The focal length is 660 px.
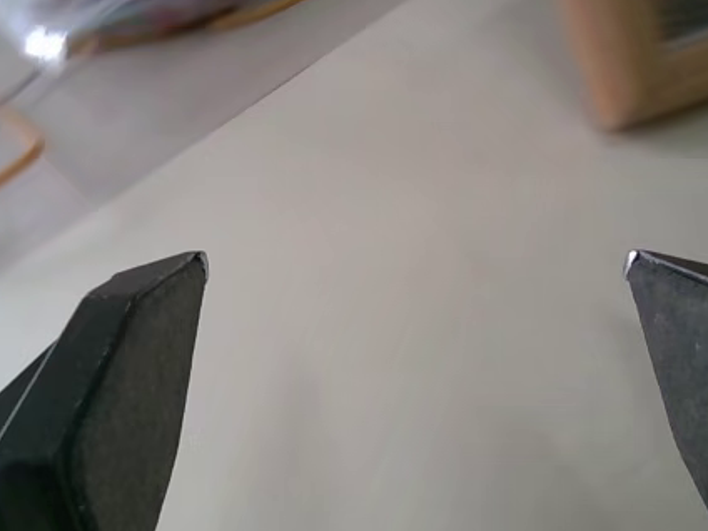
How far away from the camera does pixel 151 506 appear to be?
0.079 meters

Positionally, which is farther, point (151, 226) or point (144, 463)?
point (151, 226)

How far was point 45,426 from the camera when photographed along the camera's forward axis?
0.061 m

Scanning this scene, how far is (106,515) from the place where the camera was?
66 mm

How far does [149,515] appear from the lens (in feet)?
0.256

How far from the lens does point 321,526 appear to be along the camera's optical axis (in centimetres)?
11.9

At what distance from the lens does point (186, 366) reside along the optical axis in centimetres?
9.6

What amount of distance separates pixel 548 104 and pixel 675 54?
0.147 feet

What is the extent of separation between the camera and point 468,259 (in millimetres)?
159

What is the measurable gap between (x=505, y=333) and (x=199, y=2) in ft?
0.871

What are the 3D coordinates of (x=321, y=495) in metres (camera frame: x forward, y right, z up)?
(0.123, -0.006, -0.042)

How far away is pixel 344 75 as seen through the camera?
269mm

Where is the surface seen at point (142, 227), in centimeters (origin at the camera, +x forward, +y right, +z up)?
(23.5, -7.5, 1.4)

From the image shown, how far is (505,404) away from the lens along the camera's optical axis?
0.416 feet

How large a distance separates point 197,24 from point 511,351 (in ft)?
1.086

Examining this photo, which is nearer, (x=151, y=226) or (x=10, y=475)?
(x=10, y=475)

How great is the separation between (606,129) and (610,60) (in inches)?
1.01

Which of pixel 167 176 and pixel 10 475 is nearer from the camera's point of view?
pixel 10 475

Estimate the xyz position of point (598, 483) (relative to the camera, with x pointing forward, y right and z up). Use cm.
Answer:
(10.7, 4.0, -3.5)

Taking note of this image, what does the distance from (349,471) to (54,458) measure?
75 millimetres

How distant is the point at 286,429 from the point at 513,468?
4.6 centimetres
